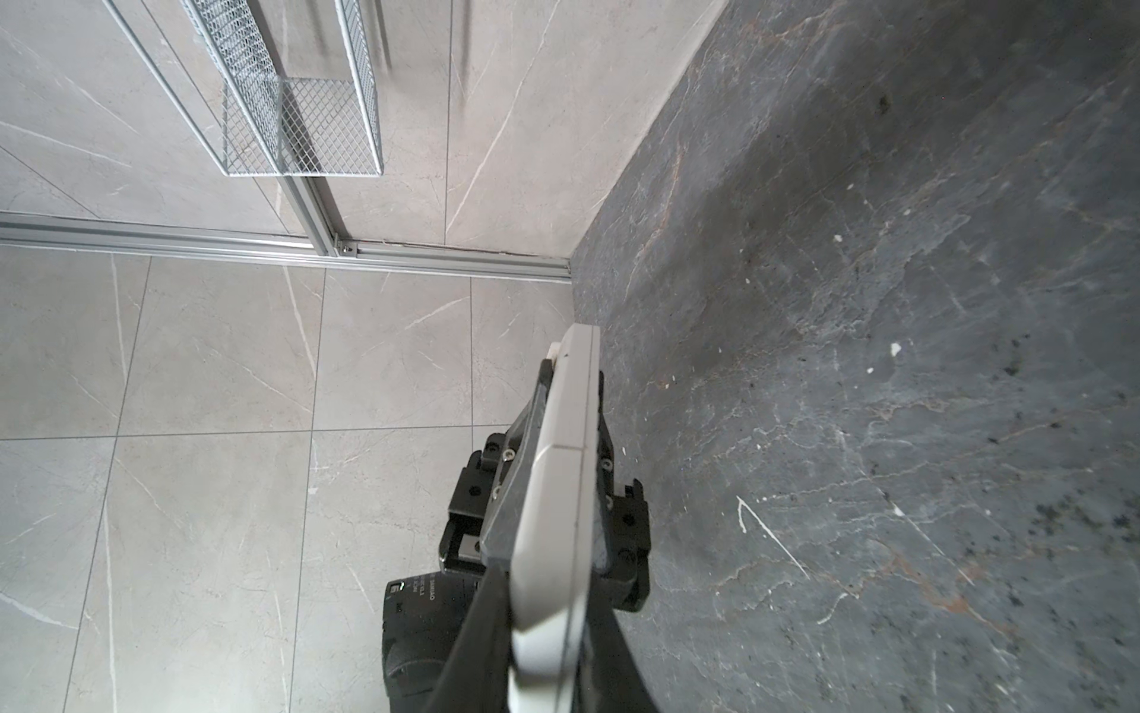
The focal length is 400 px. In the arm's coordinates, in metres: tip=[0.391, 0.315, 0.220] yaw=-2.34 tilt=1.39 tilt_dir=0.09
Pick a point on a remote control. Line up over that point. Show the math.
Remote control: pixel (564, 456)
Going straight down, the gripper lands at: (1096, 540)
Offset right in the image ≈ 0.005 m (measured parallel to the ground, though from here the point appears left of the landing spot)
Offset up in the image ≈ 0.027 m
Image right, in the arm's axes = (cos(yaw), sin(yaw)) = (cos(-2.34), sin(-2.34)) = (-0.696, -0.718)
Image up, in the arm's axes = (-sin(yaw), cos(yaw)) = (0.718, -0.696)
Move = offset right × image right + offset up × image up = 0.005 × (-0.696, -0.718) + 0.027 × (0.718, -0.696) = (0.016, -0.022) m
New position = tip + move = (0.391, 0.315) + (0.016, -0.022) = (0.407, 0.293) m
Distance to move = √(0.016² + (-0.022)²) = 0.027 m
Lined up before the move (within 0.02 m)? 0.027 ≥ 0.02, so no
